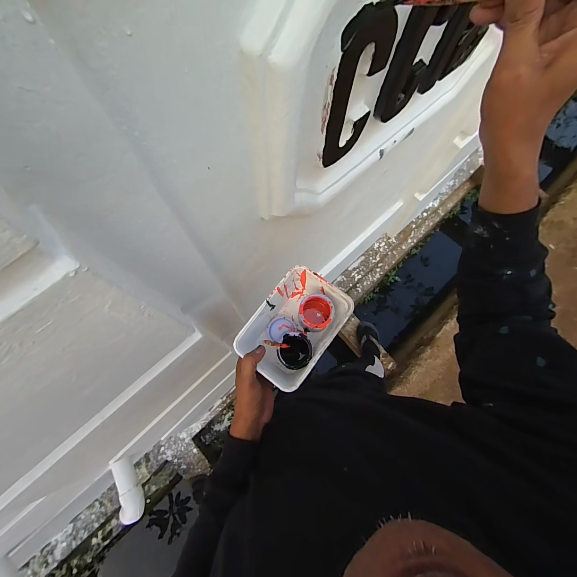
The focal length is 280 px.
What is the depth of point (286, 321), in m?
0.424
